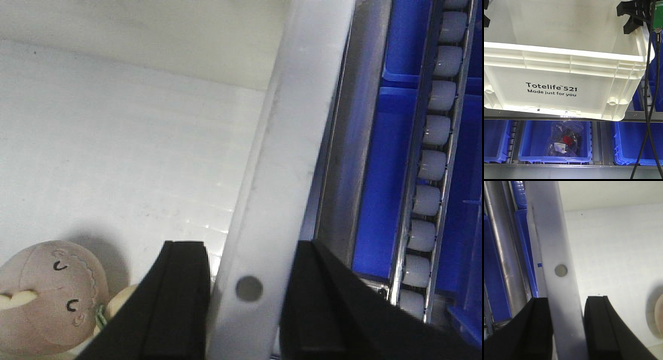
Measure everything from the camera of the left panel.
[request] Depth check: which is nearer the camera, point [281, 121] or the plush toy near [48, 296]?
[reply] point [281, 121]
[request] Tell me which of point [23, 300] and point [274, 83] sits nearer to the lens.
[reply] point [274, 83]
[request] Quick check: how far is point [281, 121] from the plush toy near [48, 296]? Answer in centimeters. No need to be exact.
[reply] 23
